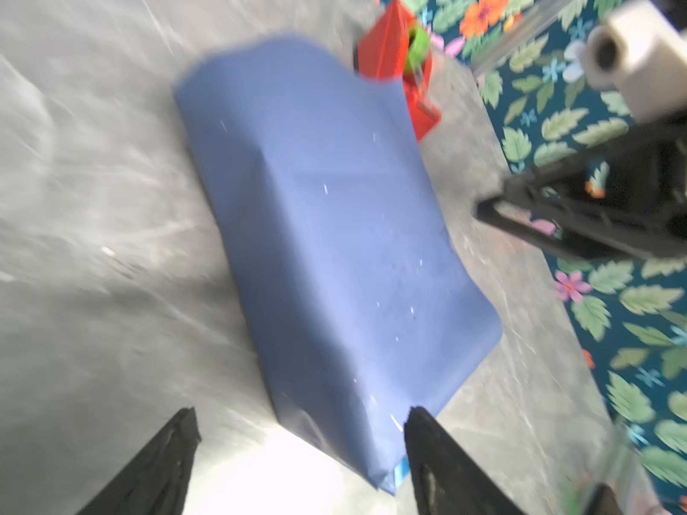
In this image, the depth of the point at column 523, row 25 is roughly 67.0 centimeters.
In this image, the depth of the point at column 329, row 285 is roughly 13.1 centimeters.
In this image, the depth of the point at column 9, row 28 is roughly 13.7 centimeters.
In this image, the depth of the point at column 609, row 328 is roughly 60.2 centimeters.
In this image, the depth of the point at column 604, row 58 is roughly 21.5 centimeters.
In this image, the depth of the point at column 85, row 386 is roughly 11.7 centimeters.
